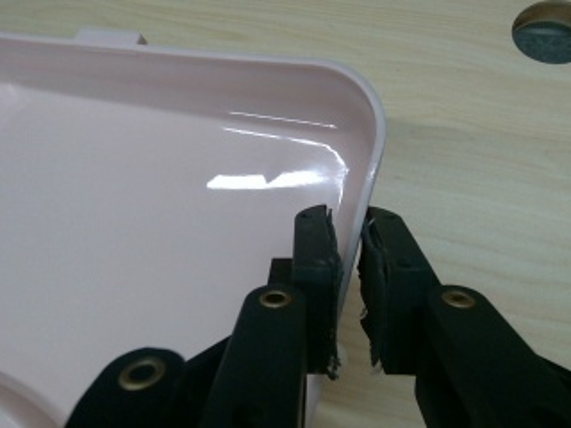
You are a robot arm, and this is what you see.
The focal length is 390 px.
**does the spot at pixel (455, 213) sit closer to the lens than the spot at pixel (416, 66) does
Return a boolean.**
true

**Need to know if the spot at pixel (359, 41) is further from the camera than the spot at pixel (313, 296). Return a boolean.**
true

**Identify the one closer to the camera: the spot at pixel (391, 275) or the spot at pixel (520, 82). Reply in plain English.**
Of the spot at pixel (520, 82) and the spot at pixel (391, 275), the one nearer the lens is the spot at pixel (391, 275).

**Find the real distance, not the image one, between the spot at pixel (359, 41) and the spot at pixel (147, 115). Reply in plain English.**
Going straight from the spot at pixel (359, 41) to the spot at pixel (147, 115) covers 15.6 cm.

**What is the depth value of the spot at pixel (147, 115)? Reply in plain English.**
The camera sees the spot at pixel (147, 115) at a depth of 18.9 cm.

